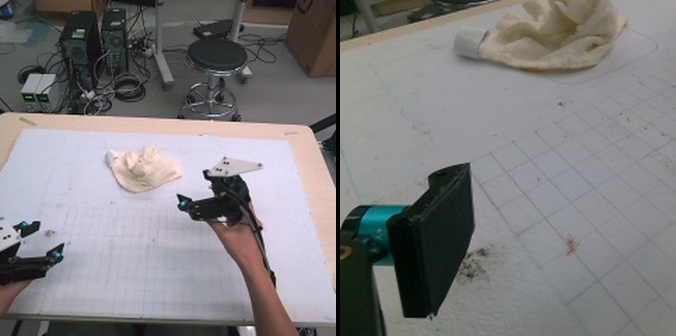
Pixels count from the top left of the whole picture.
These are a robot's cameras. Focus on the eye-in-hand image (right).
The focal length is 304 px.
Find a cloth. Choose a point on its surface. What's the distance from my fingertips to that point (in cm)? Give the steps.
Where the fingertips would meet: pixel (577, 185), depth ≈ 11.2 cm
Cloth: pixel (561, 33), depth ≈ 31.7 cm
Ahead = object depth - fingertip depth = 31.7 - 11.2 = 20.5 cm
Right of the fingertips ≈ 0.3 cm
Down from the fingertips ≈ -14.7 cm
Straight-line distance = sqrt(ahead^2 + right^2 + down^2) = sqrt(20.5^2 + 0.3^2 + (-14.7)^2) = 25.2 cm
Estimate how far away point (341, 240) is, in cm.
6.9
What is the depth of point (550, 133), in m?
0.239
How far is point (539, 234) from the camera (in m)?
0.173
